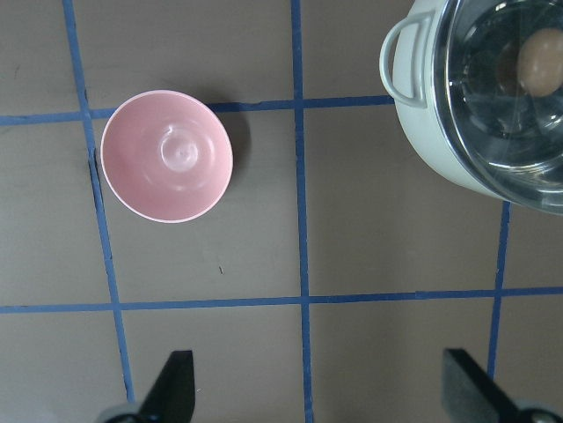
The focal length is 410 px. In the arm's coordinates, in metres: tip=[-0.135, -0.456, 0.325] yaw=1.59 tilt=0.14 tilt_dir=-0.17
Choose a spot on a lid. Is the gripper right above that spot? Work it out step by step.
Lid: at (497, 61)
Where the gripper would land: (301, 195)
Offset right in the picture ≈ 0.185 m
Offset up in the picture ≈ 0.139 m
Picture right, in the arm's axes = (cos(yaw), sin(yaw)) = (cos(1.59), sin(1.59)) = (-0.019, 1.000)
Picture up, in the arm's axes = (-sin(yaw), cos(yaw)) = (-1.000, -0.019)
Move = offset right · picture right + offset up · picture up = 0.185 · (-0.019, 1.000) + 0.139 · (-1.000, -0.019) = (-0.143, 0.182) m
Goal = tip + move = (-0.135, -0.456) + (-0.143, 0.182) = (-0.278, -0.274) m
Length of the move = √((-0.143)² + 0.182²) = 0.231 m
Lined up (within 0.02 m)? 0.231 ≥ 0.02, so no
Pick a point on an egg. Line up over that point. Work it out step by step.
Egg: at (540, 56)
Where the gripper would land: (301, 195)
Offset right in the picture ≈ 0.214 m
Offset up in the picture ≈ 0.141 m
Picture right, in the arm's axes = (cos(yaw), sin(yaw)) = (cos(1.59), sin(1.59)) = (-0.019, 1.000)
Picture up, in the arm's axes = (-sin(yaw), cos(yaw)) = (-1.000, -0.019)
Move = offset right · picture right + offset up · picture up = 0.214 · (-0.019, 1.000) + 0.141 · (-1.000, -0.019) = (-0.145, 0.211) m
Goal = tip + move = (-0.135, -0.456) + (-0.145, 0.211) = (-0.280, -0.245) m
Length of the move = √((-0.145)² + 0.211²) = 0.256 m
Lined up already (within 0.02 m)? 0.256 ≥ 0.02, so no
